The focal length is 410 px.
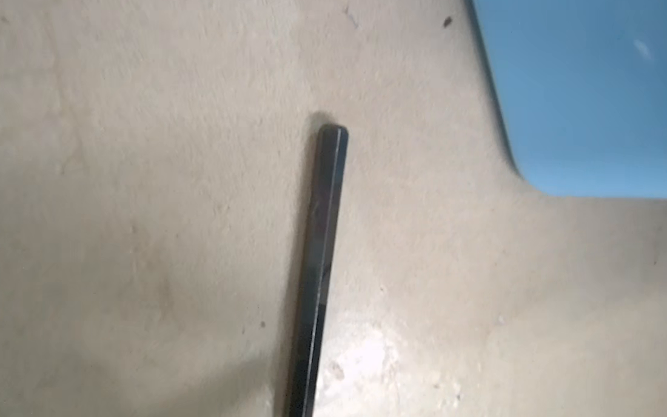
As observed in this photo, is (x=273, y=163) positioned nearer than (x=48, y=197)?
No

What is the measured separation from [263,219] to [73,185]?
0.164 ft

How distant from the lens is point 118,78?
102 millimetres

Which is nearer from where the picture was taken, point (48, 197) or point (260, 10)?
point (48, 197)

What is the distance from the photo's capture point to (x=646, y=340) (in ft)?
0.60

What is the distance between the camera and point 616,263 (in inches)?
6.89

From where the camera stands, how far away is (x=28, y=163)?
0.09m

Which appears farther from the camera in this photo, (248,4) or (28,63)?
(248,4)

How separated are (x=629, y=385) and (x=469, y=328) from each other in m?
0.09

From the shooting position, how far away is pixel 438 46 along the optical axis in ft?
0.46

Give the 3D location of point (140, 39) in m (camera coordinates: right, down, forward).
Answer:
(-0.050, -0.041, 0.104)

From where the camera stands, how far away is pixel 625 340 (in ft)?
0.59

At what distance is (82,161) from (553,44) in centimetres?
12.7

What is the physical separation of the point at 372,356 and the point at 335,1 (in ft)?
0.34

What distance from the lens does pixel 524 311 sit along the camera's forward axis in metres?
0.16

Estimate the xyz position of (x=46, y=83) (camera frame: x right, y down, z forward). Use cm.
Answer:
(-7.1, -2.8, 9.6)

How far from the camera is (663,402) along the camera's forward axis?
0.624 ft

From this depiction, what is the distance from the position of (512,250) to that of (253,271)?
9.5cm

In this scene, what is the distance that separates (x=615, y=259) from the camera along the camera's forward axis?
6.89 inches

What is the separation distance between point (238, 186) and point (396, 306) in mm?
63

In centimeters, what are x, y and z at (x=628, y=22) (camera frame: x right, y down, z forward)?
(6.4, -3.8, 10.2)
